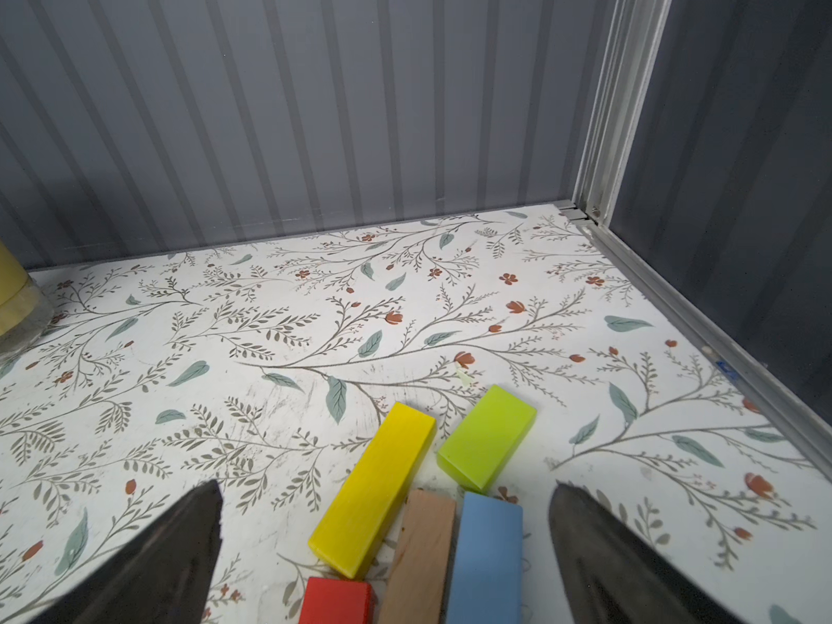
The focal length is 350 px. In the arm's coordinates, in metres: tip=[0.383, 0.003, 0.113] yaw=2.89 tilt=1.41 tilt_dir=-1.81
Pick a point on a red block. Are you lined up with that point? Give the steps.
Red block: pixel (338, 601)
Where the gripper would land if lowered vertically: (409, 615)
Offset right in the picture ≈ -0.030 m
Offset up in the picture ≈ 0.006 m
Picture right, in the arm's axes = (cos(yaw), sin(yaw)) = (cos(2.89), sin(2.89)) = (-0.969, 0.249)
Picture up, in the arm's axes = (-sin(yaw), cos(yaw)) = (-0.249, -0.969)
Move = offset right * picture right + offset up * picture up = -0.030 * (-0.969, 0.249) + 0.006 * (-0.249, -0.969) = (0.028, -0.013) m
New position = tip + move = (0.383, 0.003) + (0.028, -0.013) = (0.411, -0.010) m
Distance to move = sqrt(0.028^2 + (-0.013)^2) = 0.031 m
Lined up (within 0.02 m)? 0.031 >= 0.02, so no
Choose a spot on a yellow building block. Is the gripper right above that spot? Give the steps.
Yellow building block: pixel (345, 542)
Where the gripper would land if lowered vertically: (409, 615)
Offset right in the picture ≈ -0.031 m
Offset up in the picture ≈ 0.027 m
Picture right, in the arm's axes = (cos(yaw), sin(yaw)) = (cos(2.89), sin(2.89)) = (-0.969, 0.249)
Picture up, in the arm's axes = (-sin(yaw), cos(yaw)) = (-0.249, -0.969)
Move = offset right * picture right + offset up * picture up = -0.031 * (-0.969, 0.249) + 0.027 * (-0.249, -0.969) = (0.023, -0.034) m
New position = tip + move = (0.383, 0.003) + (0.023, -0.034) = (0.406, -0.031) m
Distance to move = sqrt(0.023^2 + (-0.034)^2) = 0.041 m
Lined up (within 0.02 m)? 0.041 >= 0.02, so no
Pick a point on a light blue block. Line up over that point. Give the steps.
Light blue block: pixel (483, 601)
Where the gripper would land if lowered vertically: (409, 615)
Offset right in the picture ≈ 0.031 m
Offset up in the picture ≈ 0.004 m
Picture right, in the arm's axes = (cos(yaw), sin(yaw)) = (cos(2.89), sin(2.89)) = (-0.969, 0.249)
Picture up, in the arm's axes = (-sin(yaw), cos(yaw)) = (-0.249, -0.969)
Move = offset right * picture right + offset up * picture up = 0.031 * (-0.969, 0.249) + 0.004 * (-0.249, -0.969) = (-0.031, 0.004) m
New position = tip + move = (0.383, 0.003) + (-0.031, 0.004) = (0.352, 0.007) m
Distance to move = sqrt((-0.031)^2 + 0.004^2) = 0.031 m
Already lined up (within 0.02 m)? 0.031 >= 0.02, so no
